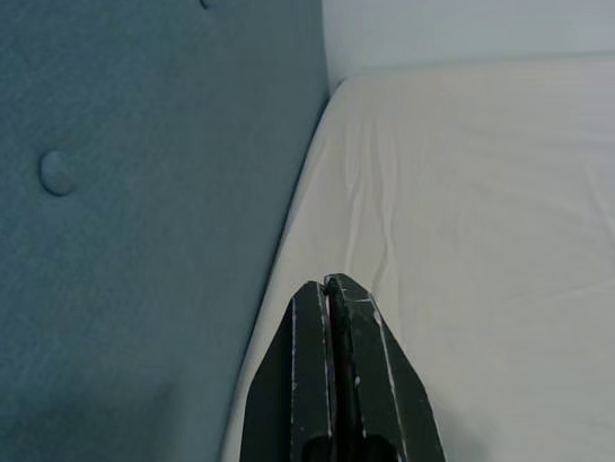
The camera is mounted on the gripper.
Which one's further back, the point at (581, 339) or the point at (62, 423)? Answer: The point at (581, 339).
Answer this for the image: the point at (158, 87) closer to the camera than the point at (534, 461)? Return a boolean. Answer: True
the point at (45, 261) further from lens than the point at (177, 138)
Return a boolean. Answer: False
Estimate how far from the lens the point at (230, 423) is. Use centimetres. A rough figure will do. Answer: 42 cm.
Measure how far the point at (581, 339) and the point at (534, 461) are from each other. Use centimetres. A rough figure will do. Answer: 13 cm.
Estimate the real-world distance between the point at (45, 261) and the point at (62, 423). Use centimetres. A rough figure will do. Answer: 8 cm.
